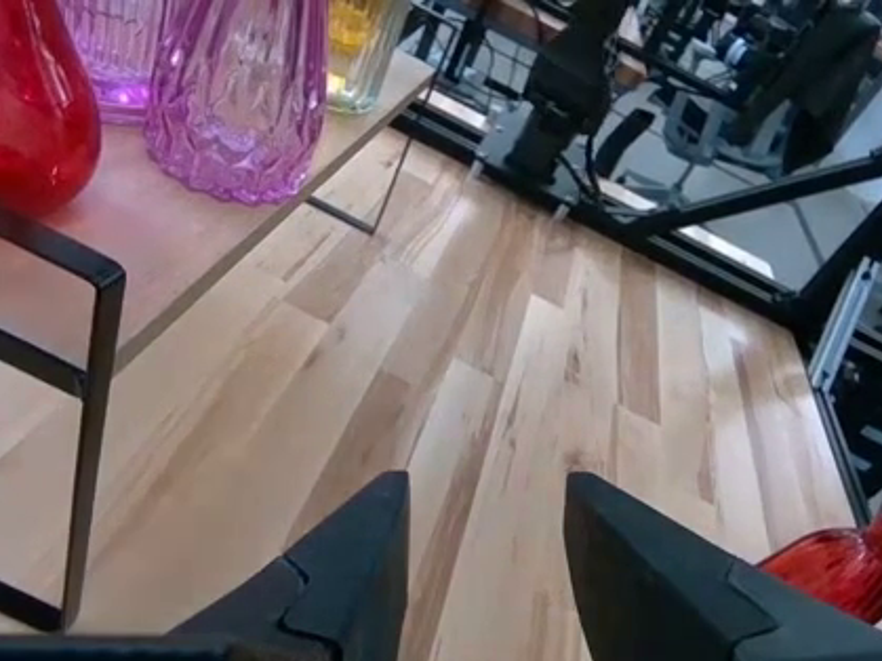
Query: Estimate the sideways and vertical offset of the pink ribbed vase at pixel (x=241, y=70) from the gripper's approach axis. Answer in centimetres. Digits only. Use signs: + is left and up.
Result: 8.3, 7.9
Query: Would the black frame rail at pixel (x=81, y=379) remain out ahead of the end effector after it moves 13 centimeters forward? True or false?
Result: False
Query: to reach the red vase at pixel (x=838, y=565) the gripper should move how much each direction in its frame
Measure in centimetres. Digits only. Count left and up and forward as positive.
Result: -22.6, -17.9, 24.1
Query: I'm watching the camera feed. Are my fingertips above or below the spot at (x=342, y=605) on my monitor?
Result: Above
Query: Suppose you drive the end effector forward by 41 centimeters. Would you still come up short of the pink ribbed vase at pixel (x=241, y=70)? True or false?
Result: False
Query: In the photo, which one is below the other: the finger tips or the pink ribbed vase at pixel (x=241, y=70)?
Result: The finger tips
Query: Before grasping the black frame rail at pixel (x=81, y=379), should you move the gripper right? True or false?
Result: False
